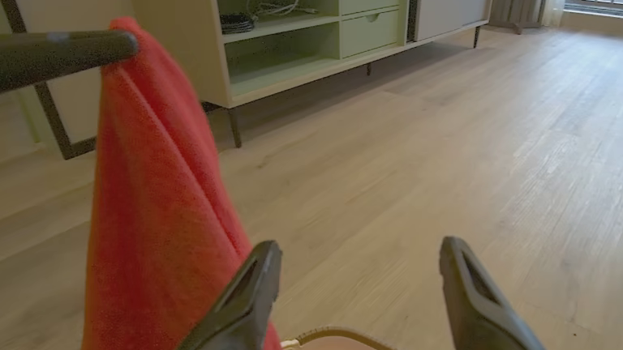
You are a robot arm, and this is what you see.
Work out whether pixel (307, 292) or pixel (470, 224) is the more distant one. That would be pixel (470, 224).
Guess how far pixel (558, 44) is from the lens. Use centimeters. 263 cm or so.
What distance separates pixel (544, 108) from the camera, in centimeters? About 159 cm from the camera.
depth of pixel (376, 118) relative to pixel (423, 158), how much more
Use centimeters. By about 30 cm.
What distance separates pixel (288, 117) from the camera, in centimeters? It's 162 cm away.
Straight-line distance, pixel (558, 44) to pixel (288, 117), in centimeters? About 218 cm.
